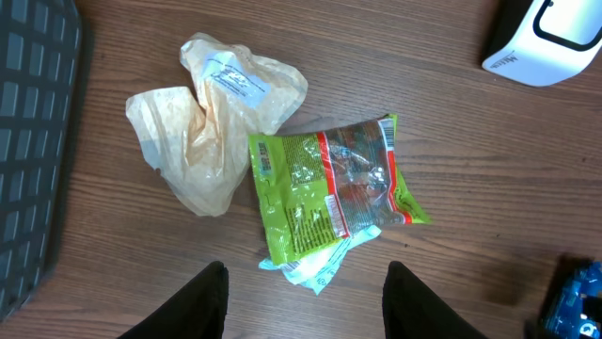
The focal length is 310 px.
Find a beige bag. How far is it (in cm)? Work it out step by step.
Pixel: (251, 88)
Edges: (162, 175), (249, 51)
Size in the image = √((249 − 162)² + (175 − 51)²) = 151 px
Physical size ≈ 16.0 cm
Distance from the camera = focal length × physical size ÷ size in the image = 310 × 16.0 ÷ 151 = 32.8 cm
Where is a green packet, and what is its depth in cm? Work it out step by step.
Pixel: (333, 191)
Edges: (260, 201), (396, 167)
Size in the image = √((396 − 260)² + (201 − 167)²) = 140 px
Physical size ≈ 15.7 cm
Distance from the camera = focal length × physical size ÷ size in the image = 310 × 15.7 ÷ 140 = 34.8 cm
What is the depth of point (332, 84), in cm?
36.5
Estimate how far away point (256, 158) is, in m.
0.335
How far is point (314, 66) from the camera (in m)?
0.363
